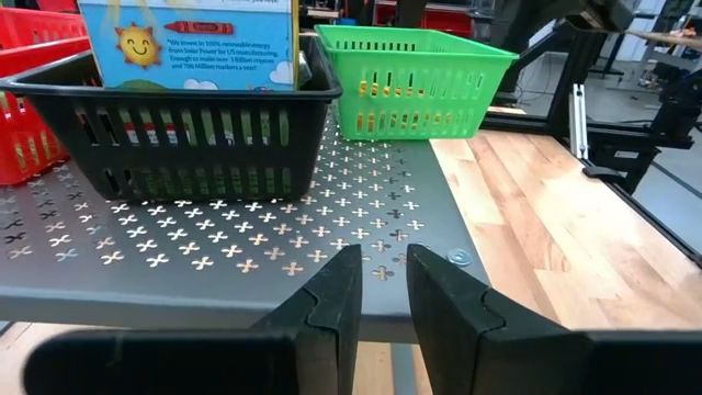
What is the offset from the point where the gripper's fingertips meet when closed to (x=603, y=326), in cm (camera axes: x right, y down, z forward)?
(21.2, 9.3, 20.3)

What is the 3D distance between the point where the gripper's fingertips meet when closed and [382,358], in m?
0.19

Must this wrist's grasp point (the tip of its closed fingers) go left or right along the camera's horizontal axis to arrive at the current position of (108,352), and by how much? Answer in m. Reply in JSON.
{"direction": "left", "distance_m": 0.034}

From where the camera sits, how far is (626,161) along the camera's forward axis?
29.09 inches

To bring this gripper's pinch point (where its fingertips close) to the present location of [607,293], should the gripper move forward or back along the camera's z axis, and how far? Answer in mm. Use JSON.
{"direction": "forward", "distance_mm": 239}

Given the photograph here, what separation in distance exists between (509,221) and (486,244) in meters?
0.07

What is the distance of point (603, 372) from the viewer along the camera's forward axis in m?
0.04

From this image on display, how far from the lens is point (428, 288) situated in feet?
0.28

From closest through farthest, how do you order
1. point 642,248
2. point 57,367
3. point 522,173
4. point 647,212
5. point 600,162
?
point 57,367 → point 642,248 → point 647,212 → point 522,173 → point 600,162

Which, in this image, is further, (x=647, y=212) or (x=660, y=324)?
(x=647, y=212)

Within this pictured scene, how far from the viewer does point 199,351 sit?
34 millimetres

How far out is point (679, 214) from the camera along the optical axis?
2.13 m

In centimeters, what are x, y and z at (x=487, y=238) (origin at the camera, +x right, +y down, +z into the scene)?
(15.6, 4.4, 41.5)

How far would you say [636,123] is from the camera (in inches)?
30.70

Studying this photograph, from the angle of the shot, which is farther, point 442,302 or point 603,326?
point 603,326

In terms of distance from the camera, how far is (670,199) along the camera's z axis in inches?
90.90

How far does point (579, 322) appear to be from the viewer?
0.32 metres

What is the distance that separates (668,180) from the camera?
2.54 m

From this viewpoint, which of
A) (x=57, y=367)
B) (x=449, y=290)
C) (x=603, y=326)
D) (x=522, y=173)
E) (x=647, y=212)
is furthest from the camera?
(x=522, y=173)

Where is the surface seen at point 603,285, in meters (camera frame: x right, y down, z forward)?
(0.254, 0.087, 0.357)

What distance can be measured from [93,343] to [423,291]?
0.226 ft

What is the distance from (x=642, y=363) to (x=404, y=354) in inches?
10.44

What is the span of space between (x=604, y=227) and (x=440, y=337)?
1.573 ft

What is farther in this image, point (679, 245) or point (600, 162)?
point (600, 162)

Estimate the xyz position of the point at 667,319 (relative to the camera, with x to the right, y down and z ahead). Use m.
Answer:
(0.288, 0.110, 0.324)

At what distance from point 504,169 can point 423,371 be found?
409 mm

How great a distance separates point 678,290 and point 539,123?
468mm
